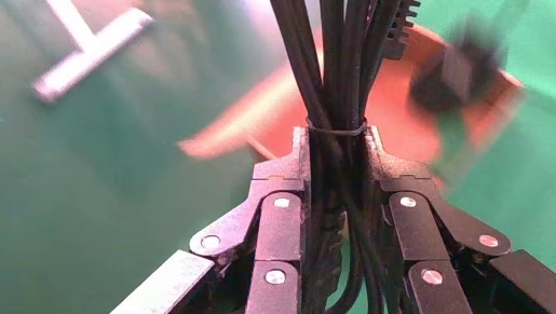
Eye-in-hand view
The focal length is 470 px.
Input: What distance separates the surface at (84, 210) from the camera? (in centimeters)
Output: 53.6
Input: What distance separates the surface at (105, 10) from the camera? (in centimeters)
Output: 68.1
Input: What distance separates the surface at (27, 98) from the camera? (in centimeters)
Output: 63.0
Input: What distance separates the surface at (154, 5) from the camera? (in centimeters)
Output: 66.7
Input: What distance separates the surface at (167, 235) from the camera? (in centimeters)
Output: 50.3
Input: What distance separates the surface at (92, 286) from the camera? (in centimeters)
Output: 49.4
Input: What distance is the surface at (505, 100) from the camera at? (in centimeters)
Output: 49.6
